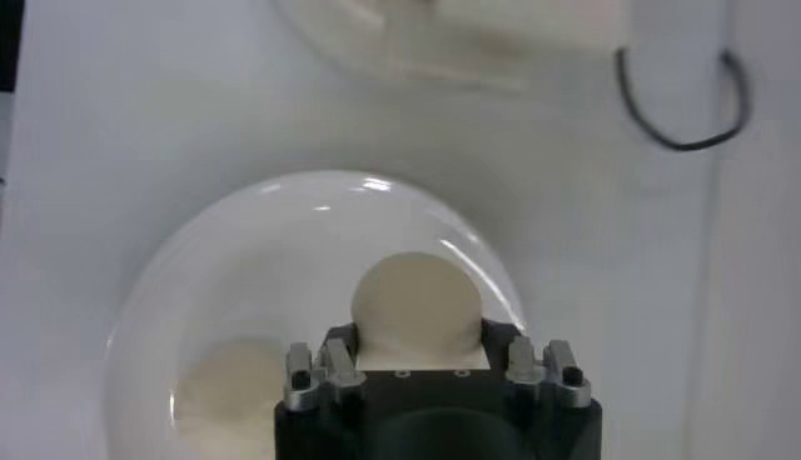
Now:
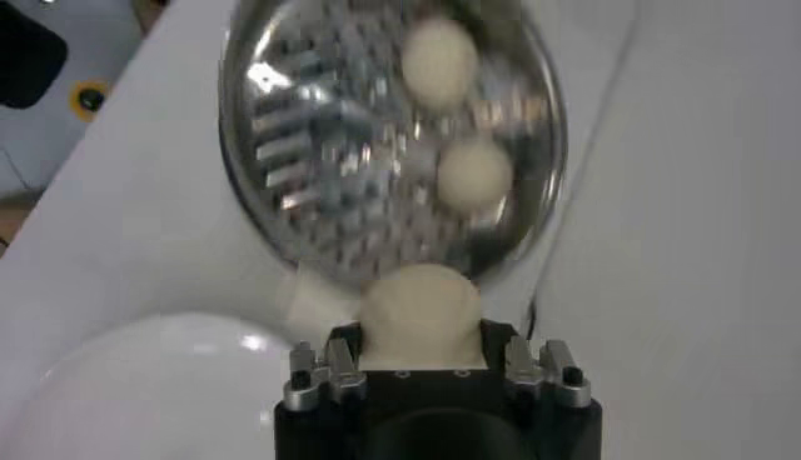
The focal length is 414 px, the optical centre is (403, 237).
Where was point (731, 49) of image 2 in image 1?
out of view
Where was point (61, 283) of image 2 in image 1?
[95, 198]
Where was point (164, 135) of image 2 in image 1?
out of view
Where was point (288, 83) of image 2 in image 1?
out of view
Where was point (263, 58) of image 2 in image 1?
out of view
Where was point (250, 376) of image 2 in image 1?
[383, 257]
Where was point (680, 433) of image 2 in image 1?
out of view
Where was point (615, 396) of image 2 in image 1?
out of view
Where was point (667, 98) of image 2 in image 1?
out of view
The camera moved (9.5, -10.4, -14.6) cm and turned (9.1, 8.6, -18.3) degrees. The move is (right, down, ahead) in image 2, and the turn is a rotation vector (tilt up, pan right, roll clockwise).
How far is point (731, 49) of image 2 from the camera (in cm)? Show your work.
Match in image 1: out of view, so can't triangulate
Depth ≈ 58.3 cm
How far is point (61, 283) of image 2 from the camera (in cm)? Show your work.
Match in image 1: (95, 198)
Lens distortion: small
With the camera's turn undone = (95, 198) rotated by (-9.1, -8.6, 18.3) degrees = (17, 146)
Disparity in y = 146 - 283 = -137 px
Pixels from centre = 146 - 237 = -91 px
Depth = (focal length * move down - pixels from centre * move ahead) / disparity = (414 * (-10.4) - (-91) * (-14.6)) / (-137) = (-4305.6 - 1328.6) / (-137) = -5634.2 / (-137) = 41.1 cm
